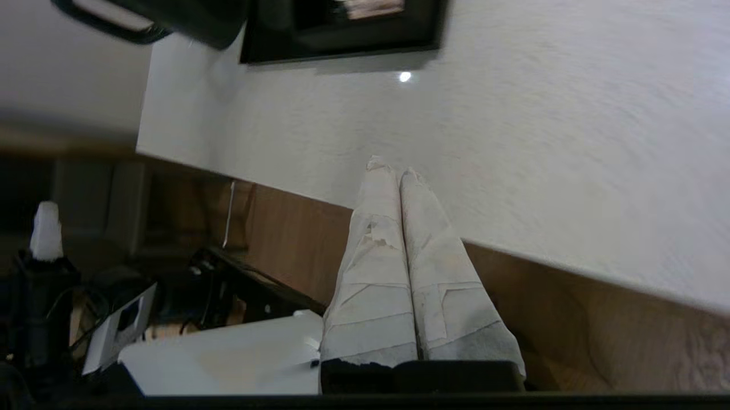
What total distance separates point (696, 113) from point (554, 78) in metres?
0.099

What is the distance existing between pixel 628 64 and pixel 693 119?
0.060 meters

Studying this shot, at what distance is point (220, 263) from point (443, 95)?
1.448 feet

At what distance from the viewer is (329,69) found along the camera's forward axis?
1.599ft

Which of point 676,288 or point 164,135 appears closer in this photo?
point 676,288

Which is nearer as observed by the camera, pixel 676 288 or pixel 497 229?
pixel 676 288

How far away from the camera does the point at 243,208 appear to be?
1.903 meters

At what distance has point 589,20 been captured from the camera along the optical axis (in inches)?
11.44

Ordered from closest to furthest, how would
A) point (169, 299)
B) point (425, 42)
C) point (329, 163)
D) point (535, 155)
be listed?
point (535, 155)
point (425, 42)
point (329, 163)
point (169, 299)

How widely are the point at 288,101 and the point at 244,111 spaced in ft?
0.389

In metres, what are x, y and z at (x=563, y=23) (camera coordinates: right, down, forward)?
(0.161, -0.153, 0.303)

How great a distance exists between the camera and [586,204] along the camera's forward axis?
28.3 centimetres

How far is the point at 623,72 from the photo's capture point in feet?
0.898

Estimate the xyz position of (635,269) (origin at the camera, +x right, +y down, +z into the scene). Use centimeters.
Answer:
(18.9, 4.3, 26.0)

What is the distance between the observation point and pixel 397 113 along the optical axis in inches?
16.16

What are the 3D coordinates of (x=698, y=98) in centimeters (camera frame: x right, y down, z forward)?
(22.0, -7.3, 24.5)

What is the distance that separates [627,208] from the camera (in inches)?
10.47

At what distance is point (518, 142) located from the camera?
1.053 feet

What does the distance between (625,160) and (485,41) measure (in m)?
0.164

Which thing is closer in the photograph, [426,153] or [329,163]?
[426,153]

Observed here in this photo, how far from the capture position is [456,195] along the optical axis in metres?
0.356

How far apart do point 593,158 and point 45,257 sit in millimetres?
655

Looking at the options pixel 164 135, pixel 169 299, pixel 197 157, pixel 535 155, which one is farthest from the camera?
pixel 164 135
